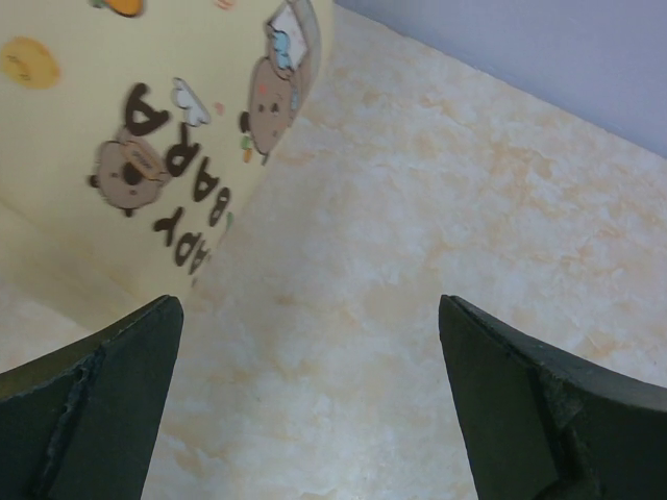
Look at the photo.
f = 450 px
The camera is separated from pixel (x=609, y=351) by 0.469 metres.
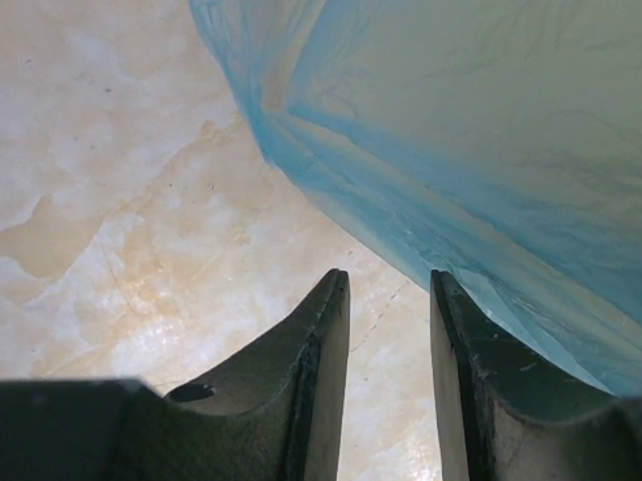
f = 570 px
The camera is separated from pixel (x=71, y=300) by 0.250 metres.
